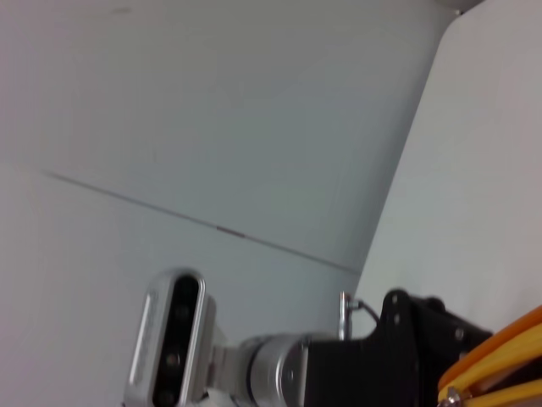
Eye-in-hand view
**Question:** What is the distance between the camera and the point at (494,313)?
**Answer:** I'd estimate 41.7 cm.

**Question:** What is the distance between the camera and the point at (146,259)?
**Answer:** I'd estimate 71.4 cm.

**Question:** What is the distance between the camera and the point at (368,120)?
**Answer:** I'd estimate 74.2 cm.

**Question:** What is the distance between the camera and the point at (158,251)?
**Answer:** I'd estimate 71.6 cm.

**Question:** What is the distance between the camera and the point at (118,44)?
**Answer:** I'd estimate 67.9 cm.

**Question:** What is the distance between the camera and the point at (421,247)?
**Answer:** I'd estimate 56.9 cm.

